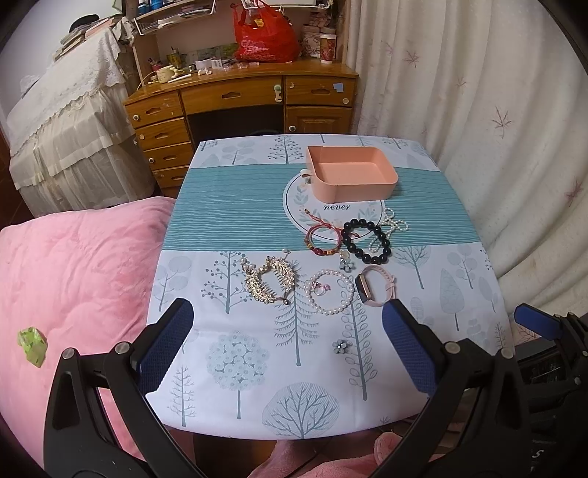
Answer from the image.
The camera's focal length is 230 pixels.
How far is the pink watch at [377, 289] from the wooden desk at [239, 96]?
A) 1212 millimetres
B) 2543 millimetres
A) 1212 millimetres
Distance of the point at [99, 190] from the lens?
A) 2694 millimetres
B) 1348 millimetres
B) 1348 millimetres
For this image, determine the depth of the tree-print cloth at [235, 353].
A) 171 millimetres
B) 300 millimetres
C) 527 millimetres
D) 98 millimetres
B) 300 millimetres
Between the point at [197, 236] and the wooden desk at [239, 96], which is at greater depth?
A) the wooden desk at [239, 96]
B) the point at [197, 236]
A) the wooden desk at [239, 96]
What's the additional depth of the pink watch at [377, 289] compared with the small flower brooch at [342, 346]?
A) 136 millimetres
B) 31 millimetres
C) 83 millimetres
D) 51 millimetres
D) 51 millimetres
